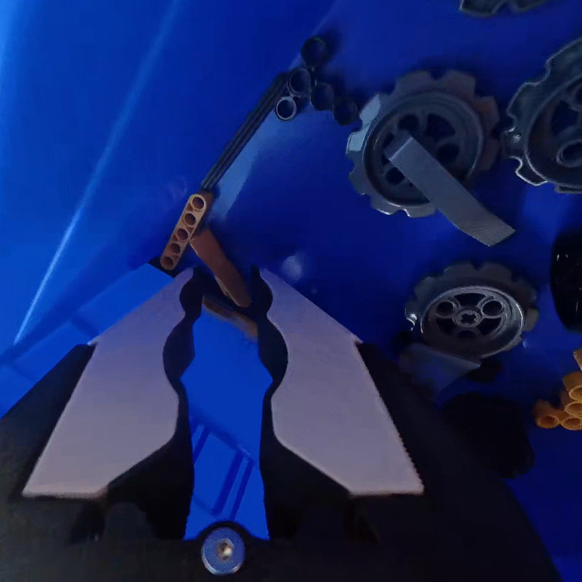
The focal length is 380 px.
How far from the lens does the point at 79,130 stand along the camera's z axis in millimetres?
55

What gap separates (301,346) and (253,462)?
8.0cm

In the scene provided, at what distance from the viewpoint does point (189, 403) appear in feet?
0.478

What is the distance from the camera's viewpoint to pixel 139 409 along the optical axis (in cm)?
7.3

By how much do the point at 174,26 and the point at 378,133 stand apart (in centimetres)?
7.1

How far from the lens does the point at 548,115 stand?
10.7 centimetres

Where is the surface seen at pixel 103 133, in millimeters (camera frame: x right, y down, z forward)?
(-32, -26, 61)

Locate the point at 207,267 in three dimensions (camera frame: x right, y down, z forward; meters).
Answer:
(-0.037, -0.010, 0.162)

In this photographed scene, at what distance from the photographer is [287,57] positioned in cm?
11.1

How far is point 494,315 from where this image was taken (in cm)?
13.8

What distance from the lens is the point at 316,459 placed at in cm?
6.8

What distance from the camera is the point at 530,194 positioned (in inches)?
4.96

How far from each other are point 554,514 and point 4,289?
25.2cm

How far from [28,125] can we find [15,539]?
0.059 m

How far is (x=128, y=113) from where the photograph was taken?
63 mm

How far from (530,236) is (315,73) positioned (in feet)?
0.272

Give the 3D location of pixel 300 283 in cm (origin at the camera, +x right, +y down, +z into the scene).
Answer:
(0.3, -0.2, 15.8)
